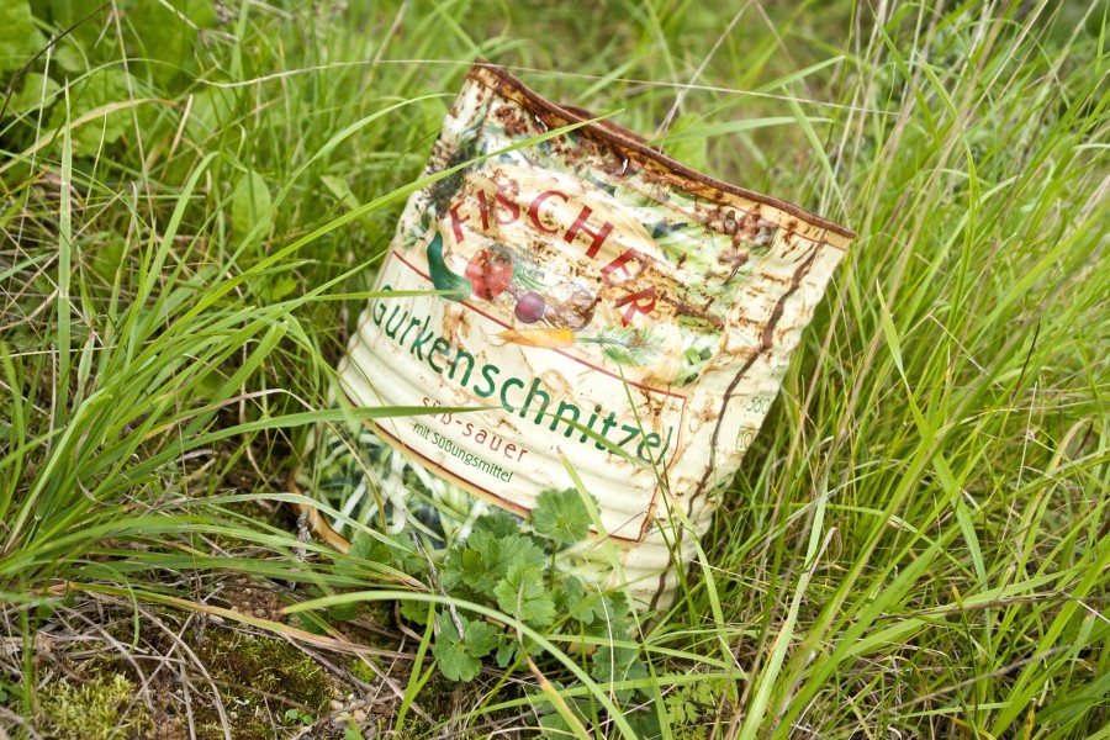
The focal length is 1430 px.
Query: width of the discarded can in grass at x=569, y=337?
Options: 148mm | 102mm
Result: 148mm
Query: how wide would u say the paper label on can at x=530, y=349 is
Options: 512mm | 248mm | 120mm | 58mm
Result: 120mm
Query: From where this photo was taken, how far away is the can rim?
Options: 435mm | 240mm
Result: 435mm
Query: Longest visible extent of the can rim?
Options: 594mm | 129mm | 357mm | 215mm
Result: 129mm
